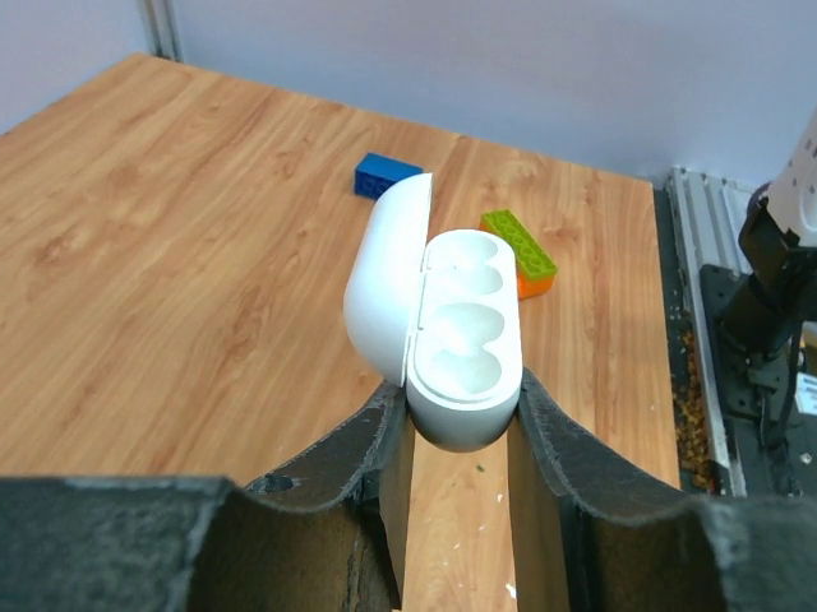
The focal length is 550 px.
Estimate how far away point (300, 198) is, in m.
0.58
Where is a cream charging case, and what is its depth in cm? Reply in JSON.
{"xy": [430, 302], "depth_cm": 12.0}
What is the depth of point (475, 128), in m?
0.77
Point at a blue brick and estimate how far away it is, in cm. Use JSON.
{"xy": [378, 172], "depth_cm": 58.0}
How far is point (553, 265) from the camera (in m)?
0.53
